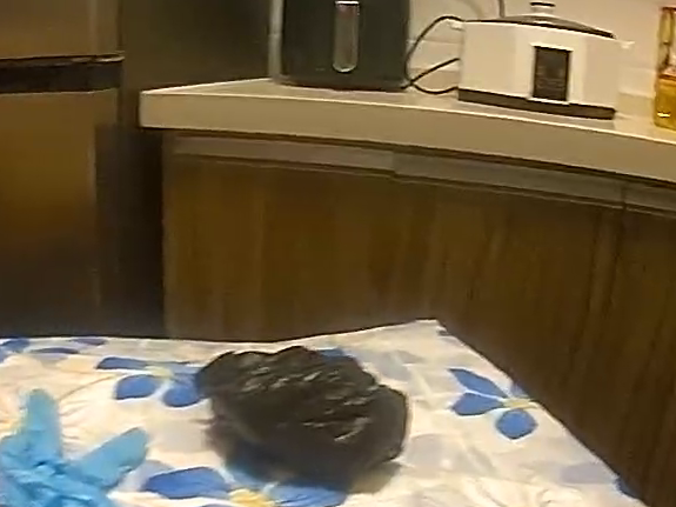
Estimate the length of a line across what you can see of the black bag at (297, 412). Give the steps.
Physical size ≈ 10.6 cm
Endpoints: (205, 394), (406, 434)
Apparent size = √((406 − 205)² + (434 − 394)²) = 205 px
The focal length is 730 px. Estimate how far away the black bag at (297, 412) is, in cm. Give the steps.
Distance = focal length × physical size ÷ apparent size = 730 × 10.6 ÷ 205 = 37.7 cm
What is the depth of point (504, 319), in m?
0.911
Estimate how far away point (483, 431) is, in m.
0.454
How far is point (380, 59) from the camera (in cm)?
112.8
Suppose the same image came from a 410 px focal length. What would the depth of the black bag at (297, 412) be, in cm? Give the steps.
Distance = focal length × physical size ÷ apparent size = 410 × 10.6 ÷ 205 = 21.2 cm
